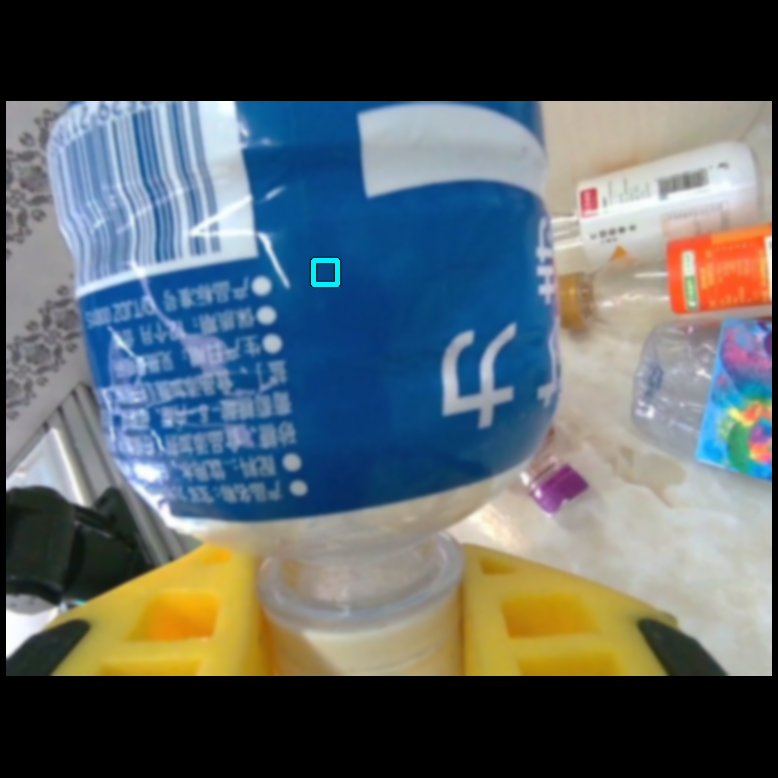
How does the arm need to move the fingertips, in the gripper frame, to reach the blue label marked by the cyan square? Left by 0.3 centimetres; up by 5.9 centimetres; back by 1.9 centimetres
